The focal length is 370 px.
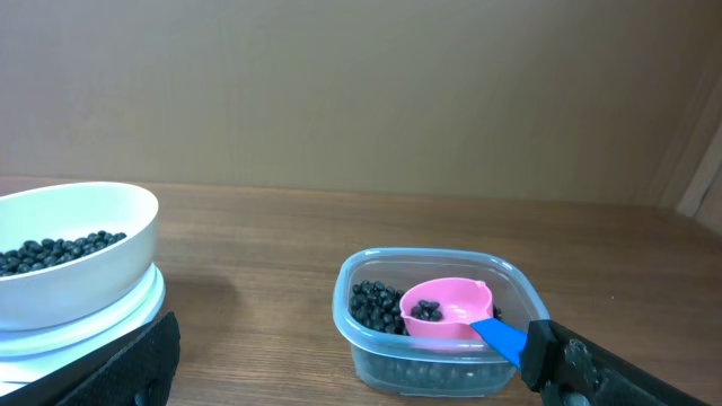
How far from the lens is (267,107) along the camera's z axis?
22.96 inches

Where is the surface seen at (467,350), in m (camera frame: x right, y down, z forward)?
(0.072, 0.097, 0.239)

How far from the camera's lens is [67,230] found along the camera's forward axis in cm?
37.2

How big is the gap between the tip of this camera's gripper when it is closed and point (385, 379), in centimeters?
20.8

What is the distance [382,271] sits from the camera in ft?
1.111

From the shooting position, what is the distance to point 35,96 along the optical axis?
23.08 inches

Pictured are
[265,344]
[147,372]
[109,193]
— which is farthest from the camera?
[109,193]

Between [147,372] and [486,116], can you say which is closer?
[147,372]

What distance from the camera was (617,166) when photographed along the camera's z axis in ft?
1.993

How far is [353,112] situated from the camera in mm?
583

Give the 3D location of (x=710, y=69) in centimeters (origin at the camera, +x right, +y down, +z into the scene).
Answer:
(52.4, -19.8, 53.9)

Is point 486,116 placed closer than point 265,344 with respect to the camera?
No

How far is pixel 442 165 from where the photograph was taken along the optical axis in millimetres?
616

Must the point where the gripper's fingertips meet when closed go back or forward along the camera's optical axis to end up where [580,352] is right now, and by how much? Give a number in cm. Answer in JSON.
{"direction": "back", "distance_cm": 1.9}

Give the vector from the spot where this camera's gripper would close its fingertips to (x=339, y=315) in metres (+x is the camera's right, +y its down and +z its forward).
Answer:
(-0.013, 0.046, 0.168)

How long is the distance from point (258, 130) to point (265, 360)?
1.287 ft

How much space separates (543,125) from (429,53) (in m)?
0.219

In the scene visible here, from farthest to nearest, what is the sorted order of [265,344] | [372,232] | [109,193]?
[372,232]
[109,193]
[265,344]

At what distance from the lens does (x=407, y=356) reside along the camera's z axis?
9.53 inches

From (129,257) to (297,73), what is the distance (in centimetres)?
37.1

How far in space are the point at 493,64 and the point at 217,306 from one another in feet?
1.634

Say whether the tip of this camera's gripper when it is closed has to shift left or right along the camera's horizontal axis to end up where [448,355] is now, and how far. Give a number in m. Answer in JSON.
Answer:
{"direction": "right", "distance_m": 0.060}

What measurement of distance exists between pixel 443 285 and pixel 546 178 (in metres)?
0.398

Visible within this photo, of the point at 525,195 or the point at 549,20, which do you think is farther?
the point at 525,195

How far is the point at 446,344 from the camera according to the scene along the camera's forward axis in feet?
0.787

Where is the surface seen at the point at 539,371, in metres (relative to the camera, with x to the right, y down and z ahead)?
(0.046, 0.043, 0.092)

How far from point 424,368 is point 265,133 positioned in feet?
1.511
